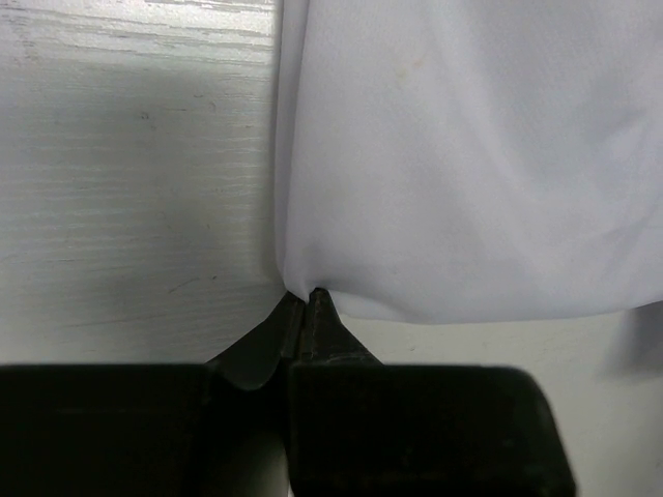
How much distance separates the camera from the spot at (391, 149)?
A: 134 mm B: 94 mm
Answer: A
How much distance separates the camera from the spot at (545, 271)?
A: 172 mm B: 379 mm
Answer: A
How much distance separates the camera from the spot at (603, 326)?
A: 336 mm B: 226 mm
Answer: B
